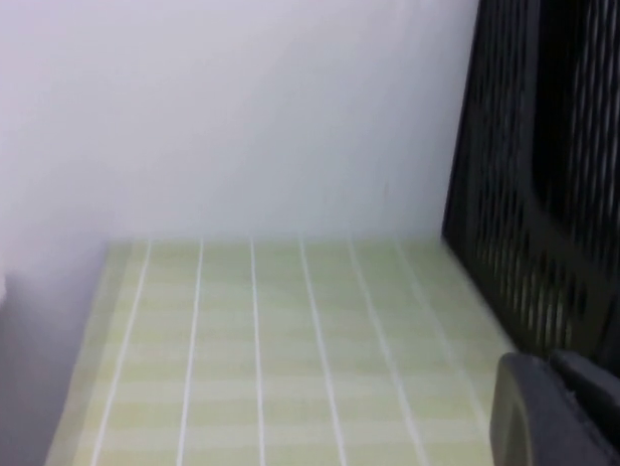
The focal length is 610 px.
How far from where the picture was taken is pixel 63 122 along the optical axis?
550 mm

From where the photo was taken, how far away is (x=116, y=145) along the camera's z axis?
1.858 ft

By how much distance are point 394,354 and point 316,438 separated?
0.108 m

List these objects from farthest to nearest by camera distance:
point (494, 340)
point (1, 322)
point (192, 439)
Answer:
point (1, 322) > point (494, 340) > point (192, 439)

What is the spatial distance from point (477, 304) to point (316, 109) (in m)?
0.233

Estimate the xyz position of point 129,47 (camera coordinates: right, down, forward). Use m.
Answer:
(-0.155, -0.159, 0.532)

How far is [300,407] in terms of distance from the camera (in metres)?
0.411

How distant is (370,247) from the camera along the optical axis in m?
0.627

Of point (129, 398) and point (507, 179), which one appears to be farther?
point (507, 179)

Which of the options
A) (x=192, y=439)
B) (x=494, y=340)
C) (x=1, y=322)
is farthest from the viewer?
(x=1, y=322)

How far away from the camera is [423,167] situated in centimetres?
62.4

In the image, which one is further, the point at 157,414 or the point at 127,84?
the point at 127,84

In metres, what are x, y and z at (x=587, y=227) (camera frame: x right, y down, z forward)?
(0.187, -0.003, 0.415)

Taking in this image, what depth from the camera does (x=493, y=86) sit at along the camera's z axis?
0.534 metres

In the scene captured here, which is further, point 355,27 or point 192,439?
point 355,27

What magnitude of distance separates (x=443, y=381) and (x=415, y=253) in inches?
7.83

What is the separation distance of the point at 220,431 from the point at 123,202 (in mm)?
284

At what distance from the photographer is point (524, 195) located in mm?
480

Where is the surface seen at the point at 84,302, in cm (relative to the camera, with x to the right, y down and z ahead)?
(-22.9, 7.1, 62.6)

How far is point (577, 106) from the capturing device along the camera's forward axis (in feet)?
1.418

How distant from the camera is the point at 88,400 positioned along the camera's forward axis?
40.6 cm

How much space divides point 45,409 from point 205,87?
1.293 feet

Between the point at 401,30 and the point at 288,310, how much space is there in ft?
0.891
